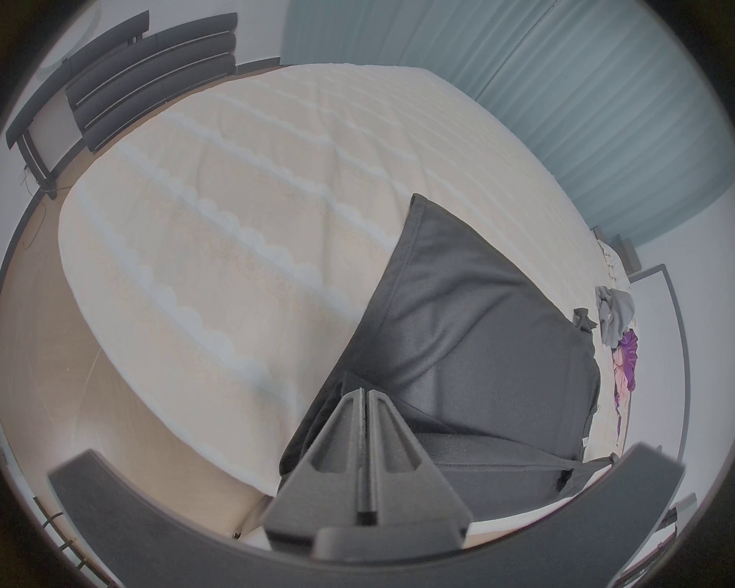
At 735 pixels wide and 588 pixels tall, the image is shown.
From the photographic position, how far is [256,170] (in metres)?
0.164

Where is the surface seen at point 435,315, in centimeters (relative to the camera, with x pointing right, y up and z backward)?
(6.1, -1.9, -17.0)

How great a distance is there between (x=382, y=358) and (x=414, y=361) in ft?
0.089

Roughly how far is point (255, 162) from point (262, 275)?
0.428 ft

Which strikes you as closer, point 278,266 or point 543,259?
point 278,266

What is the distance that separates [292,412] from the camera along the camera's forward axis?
11.8 centimetres

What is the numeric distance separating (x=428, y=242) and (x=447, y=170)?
0.568ft

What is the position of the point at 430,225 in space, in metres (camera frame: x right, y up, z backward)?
(0.070, 0.075, -0.204)

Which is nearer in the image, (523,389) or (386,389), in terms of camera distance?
(386,389)

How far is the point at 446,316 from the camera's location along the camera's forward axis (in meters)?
0.175

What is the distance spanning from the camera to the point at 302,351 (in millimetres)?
132

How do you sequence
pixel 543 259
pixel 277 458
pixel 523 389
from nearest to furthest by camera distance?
pixel 277 458 < pixel 523 389 < pixel 543 259

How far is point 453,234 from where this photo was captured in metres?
0.212

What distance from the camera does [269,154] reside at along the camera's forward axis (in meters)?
0.175

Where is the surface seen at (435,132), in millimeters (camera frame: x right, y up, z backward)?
(136, 320, -313)

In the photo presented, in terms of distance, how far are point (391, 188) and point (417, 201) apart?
32mm

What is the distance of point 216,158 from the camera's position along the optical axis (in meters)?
0.152

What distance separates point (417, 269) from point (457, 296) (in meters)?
0.050

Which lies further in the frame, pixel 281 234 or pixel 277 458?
pixel 281 234

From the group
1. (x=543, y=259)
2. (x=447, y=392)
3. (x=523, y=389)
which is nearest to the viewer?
(x=447, y=392)

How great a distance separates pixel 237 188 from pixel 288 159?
0.065 metres

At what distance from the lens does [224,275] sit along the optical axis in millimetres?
128

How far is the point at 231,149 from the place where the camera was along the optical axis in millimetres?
162
